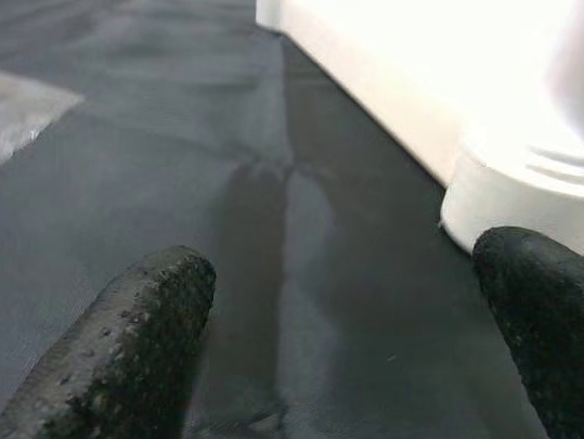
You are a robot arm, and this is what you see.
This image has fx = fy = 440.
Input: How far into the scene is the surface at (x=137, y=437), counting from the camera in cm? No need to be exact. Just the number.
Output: 6
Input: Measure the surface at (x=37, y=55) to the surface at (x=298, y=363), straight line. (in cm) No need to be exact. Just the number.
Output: 25
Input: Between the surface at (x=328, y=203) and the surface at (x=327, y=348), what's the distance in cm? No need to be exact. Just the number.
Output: 7
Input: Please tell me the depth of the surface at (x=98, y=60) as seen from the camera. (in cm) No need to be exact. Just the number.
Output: 27
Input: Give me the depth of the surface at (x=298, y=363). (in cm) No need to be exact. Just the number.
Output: 12
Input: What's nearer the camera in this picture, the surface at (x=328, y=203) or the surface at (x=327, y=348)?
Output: surface at (x=327, y=348)
